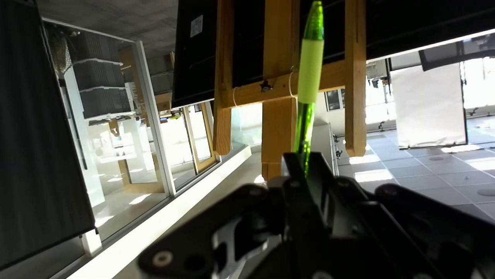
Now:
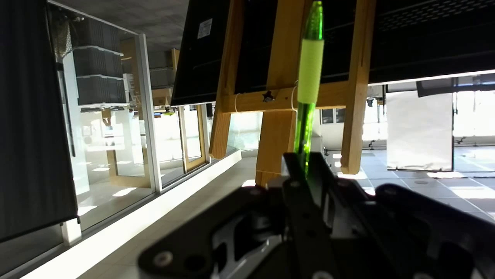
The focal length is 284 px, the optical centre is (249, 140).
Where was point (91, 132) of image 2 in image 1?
[101, 144]
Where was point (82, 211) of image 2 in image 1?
[99, 222]
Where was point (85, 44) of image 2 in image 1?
[84, 58]
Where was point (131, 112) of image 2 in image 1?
[138, 120]
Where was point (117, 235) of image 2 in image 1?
[137, 242]
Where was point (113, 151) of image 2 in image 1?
[124, 160]
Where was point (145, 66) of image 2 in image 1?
[145, 72]
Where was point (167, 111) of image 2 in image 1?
[173, 115]
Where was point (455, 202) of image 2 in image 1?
[473, 175]
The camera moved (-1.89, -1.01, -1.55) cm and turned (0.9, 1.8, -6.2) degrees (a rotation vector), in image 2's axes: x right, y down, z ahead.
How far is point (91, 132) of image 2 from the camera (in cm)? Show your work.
In image 1: (101, 144)
Lens distortion: small
With the camera's turn undone = (101, 144) rotated by (-0.9, -1.8, 6.2) degrees = (90, 132)
Disparity in x = 90 - 91 = -1 px, too small to triangulate
Depth by eye ≈ 345.9 cm
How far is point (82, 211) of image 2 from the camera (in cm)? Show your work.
In image 1: (99, 222)
Lens distortion: small
With the camera's turn undone = (99, 222) rotated by (-0.9, -1.8, 6.2) degrees = (78, 211)
Disparity in x = 78 - 82 = -4 px, too small to triangulate
Depth by eye ≈ 317.9 cm
